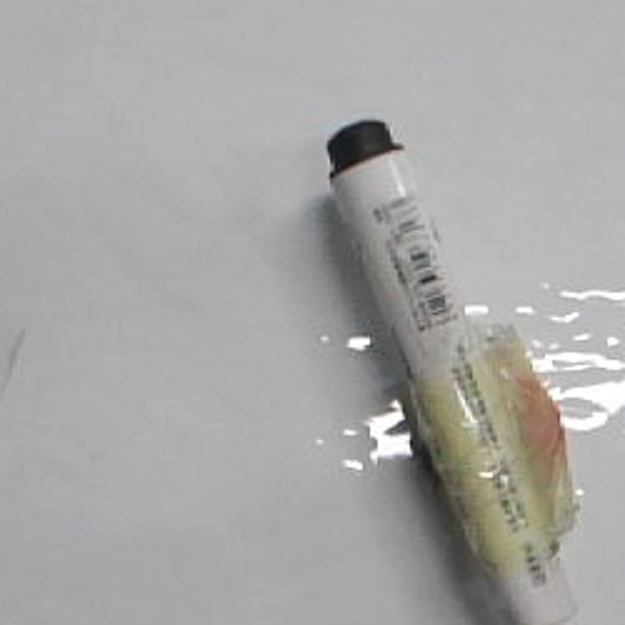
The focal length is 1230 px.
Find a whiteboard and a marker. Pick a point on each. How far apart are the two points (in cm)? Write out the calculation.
Whiteboard: at (21, 483), depth ~ 25.9 cm
Marker: at (483, 413), depth ~ 24.7 cm
Difference in the image plane ~ 9.8 cm
Depth difference = 25.9 - 24.7 = 1.2 cm
Straight-line distance = sqrt(difference in the image plane**2 + depth difference**2) = sqrt(9.8**2 + 1.2**2) = 9.9 cm
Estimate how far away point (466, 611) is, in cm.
27.1
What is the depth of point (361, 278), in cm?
26.2
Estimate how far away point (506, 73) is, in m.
0.261
